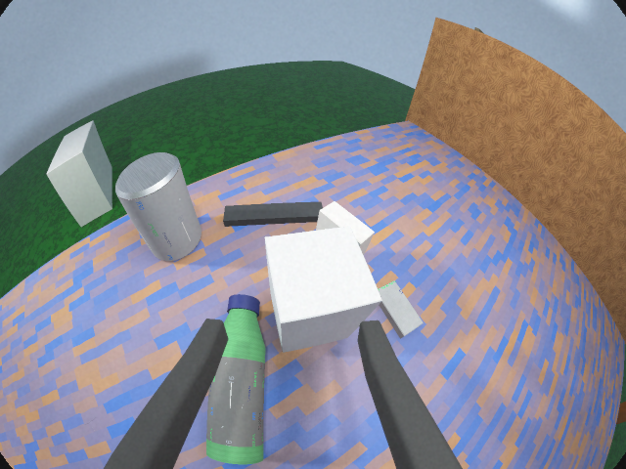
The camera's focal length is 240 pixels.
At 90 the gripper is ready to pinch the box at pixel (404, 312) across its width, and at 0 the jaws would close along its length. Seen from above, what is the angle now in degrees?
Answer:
65
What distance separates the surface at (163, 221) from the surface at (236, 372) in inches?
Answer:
6.2
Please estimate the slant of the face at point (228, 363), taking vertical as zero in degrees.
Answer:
81
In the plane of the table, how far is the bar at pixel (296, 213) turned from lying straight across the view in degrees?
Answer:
9
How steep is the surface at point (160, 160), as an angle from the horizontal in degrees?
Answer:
0
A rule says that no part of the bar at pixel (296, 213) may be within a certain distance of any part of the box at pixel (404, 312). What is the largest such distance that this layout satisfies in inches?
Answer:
4.6
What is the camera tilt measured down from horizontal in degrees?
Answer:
51
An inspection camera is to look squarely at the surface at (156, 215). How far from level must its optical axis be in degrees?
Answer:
0
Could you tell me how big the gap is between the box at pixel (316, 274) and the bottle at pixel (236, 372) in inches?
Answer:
0.5
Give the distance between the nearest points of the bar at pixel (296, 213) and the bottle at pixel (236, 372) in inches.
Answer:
4.4
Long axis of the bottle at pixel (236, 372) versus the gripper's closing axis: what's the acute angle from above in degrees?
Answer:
89
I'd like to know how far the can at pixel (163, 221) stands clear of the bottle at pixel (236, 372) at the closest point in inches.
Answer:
3.5
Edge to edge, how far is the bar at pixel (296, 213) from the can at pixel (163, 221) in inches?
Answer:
1.2
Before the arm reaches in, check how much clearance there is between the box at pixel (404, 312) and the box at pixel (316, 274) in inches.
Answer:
1.7
